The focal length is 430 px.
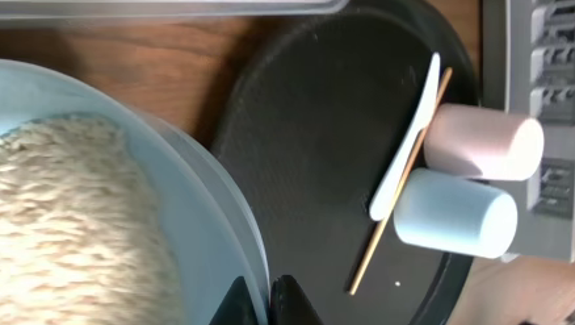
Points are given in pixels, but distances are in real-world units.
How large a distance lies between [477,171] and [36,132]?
0.38m

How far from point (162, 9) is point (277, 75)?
0.15m

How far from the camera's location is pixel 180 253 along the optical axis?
0.384ft

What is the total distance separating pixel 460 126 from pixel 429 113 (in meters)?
0.03

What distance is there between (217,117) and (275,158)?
56 mm

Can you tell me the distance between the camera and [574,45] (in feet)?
1.35

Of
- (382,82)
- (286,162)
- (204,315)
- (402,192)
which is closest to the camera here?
(204,315)

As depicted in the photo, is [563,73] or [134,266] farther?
[563,73]

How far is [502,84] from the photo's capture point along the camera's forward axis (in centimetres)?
46.5

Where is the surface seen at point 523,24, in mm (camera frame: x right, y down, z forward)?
(238, -140, 435)

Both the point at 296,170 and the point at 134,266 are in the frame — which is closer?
the point at 134,266

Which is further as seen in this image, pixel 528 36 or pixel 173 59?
pixel 528 36

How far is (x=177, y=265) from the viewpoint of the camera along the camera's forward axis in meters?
0.12

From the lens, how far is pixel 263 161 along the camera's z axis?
0.30m

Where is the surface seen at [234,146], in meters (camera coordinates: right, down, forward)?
(-0.036, -0.011, 0.286)

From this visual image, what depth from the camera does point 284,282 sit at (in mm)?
87

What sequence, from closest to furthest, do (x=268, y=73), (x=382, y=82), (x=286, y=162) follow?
(x=268, y=73)
(x=286, y=162)
(x=382, y=82)

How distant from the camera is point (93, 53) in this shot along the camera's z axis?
0.22m

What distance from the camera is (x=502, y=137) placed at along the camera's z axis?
37.8 centimetres

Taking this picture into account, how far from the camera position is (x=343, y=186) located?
362 mm

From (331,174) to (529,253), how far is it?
275mm

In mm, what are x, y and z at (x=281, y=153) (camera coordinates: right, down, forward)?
(-5, -7, 314)

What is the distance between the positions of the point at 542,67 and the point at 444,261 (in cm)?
22.5
